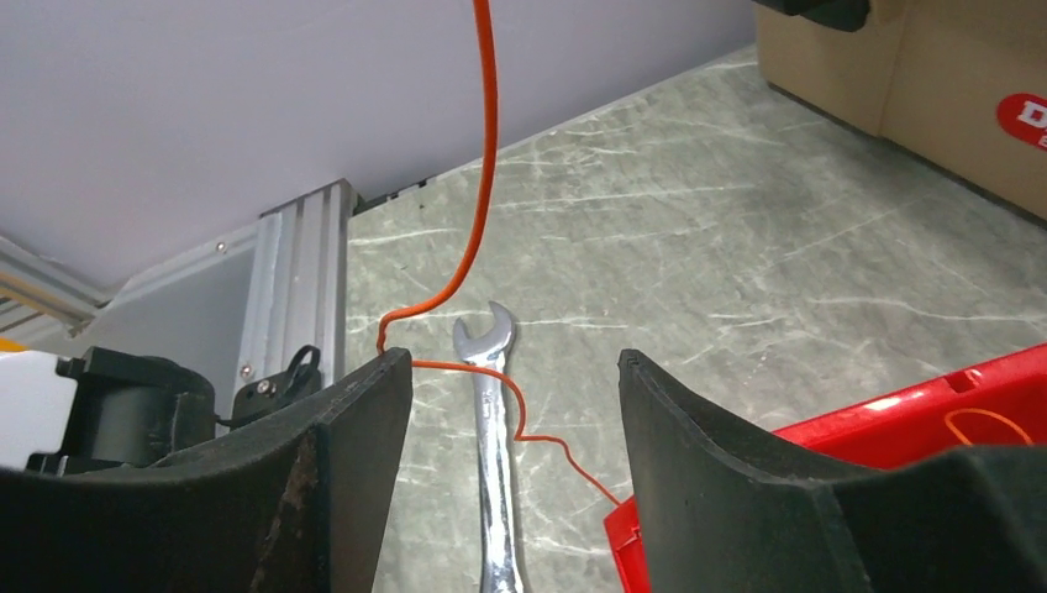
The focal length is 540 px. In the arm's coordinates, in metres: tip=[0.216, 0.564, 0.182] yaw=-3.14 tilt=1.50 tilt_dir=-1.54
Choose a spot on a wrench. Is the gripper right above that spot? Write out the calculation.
Wrench: at (482, 351)
Where the gripper would land: (627, 508)
Offset right in the picture ≈ -0.084 m
Offset up in the picture ≈ 0.103 m
Picture right, in the arm's axes = (cos(yaw), sin(yaw)) = (cos(-3.14), sin(-3.14)) = (-1.000, -0.002)
Picture up, in the arm's axes = (-sin(yaw), cos(yaw)) = (0.002, -1.000)
Move = offset right * picture right + offset up * picture up = -0.084 * (-1.000, -0.002) + 0.103 * (0.002, -1.000) = (0.084, -0.103) m
Target = tip + move = (0.216, 0.564) + (0.084, -0.103) = (0.300, 0.461) m
Length of the move = sqrt(0.084^2 + (-0.103)^2) = 0.133 m
Lined up (within 0.02 m)? 0.133 >= 0.02, so no
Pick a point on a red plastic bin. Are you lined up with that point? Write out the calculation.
Red plastic bin: at (884, 433)
Where the gripper would land: (627, 508)
Offset right in the picture ≈ 0.109 m
Offset up in the picture ≈ 0.000 m
Picture right, in the arm's axes = (cos(yaw), sin(yaw)) = (cos(-3.14), sin(-3.14)) = (-1.000, -0.002)
Picture up, in the arm's axes = (-sin(yaw), cos(yaw)) = (0.002, -1.000)
Move = offset right * picture right + offset up * picture up = 0.109 * (-1.000, -0.002) + 0.000 * (0.002, -1.000) = (-0.109, 0.000) m
Target = tip + move = (0.216, 0.564) + (-0.109, 0.000) = (0.107, 0.564) m
Length of the move = sqrt((-0.109)^2 + 0.000^2) = 0.109 m
Lined up (within 0.02 m)? 0.109 >= 0.02, so no
